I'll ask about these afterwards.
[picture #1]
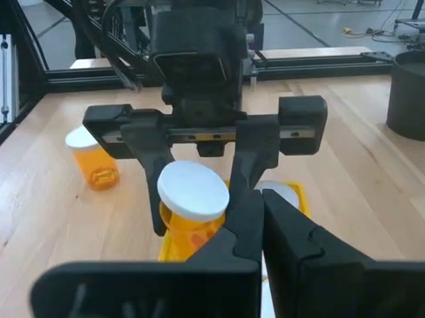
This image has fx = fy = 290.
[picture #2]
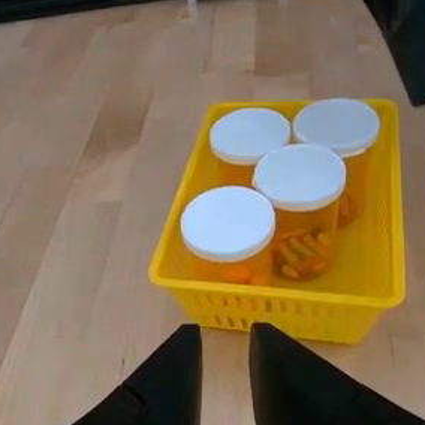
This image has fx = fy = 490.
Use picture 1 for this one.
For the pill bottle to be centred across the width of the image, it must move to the right.
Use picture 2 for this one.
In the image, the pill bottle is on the right.
